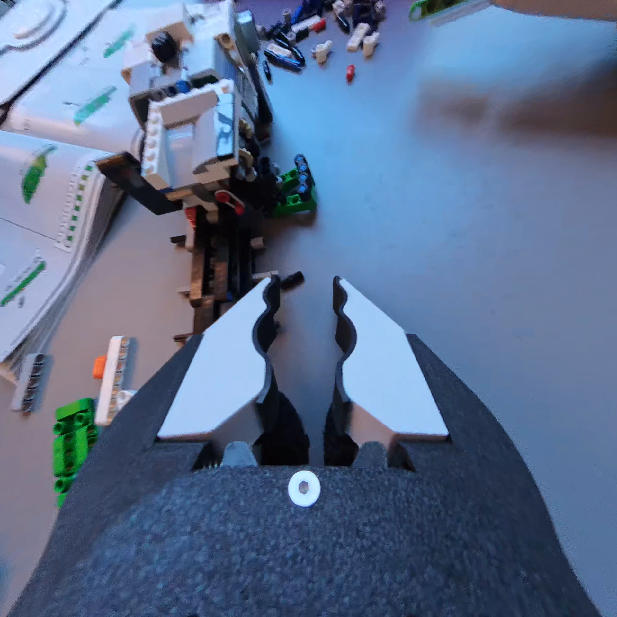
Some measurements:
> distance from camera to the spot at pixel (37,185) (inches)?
8.5 inches from the camera.
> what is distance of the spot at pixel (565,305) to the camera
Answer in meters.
Its depth is about 0.128 meters.
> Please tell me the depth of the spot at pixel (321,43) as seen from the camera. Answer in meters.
Somewhere near 0.216 meters.
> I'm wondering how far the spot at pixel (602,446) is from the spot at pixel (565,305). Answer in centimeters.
Around 6.3 centimeters.
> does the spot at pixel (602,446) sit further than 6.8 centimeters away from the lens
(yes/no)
yes
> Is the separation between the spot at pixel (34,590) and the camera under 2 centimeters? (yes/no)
no
